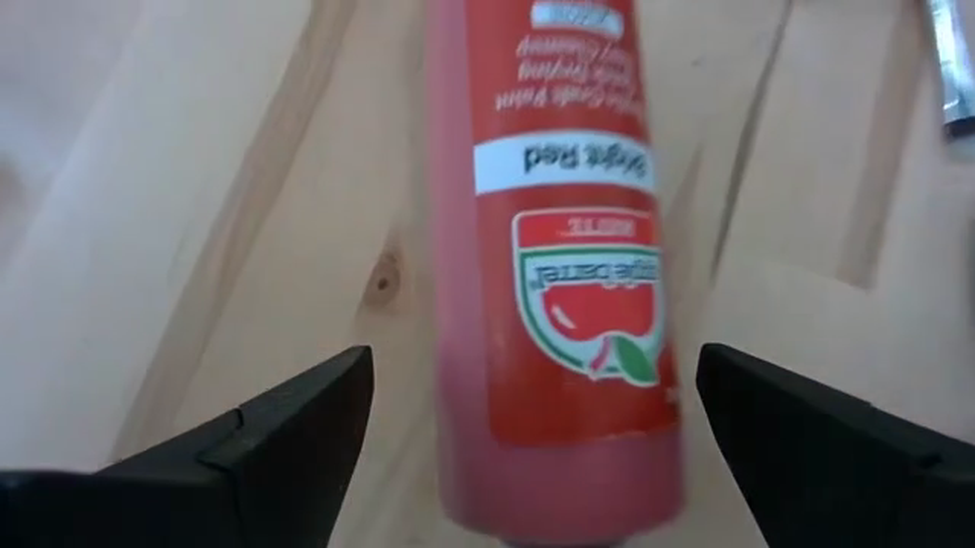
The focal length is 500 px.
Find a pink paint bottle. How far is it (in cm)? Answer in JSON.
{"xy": [559, 416], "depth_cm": 7.8}
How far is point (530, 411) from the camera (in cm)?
7.9
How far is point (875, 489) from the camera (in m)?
0.06
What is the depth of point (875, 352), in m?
0.13
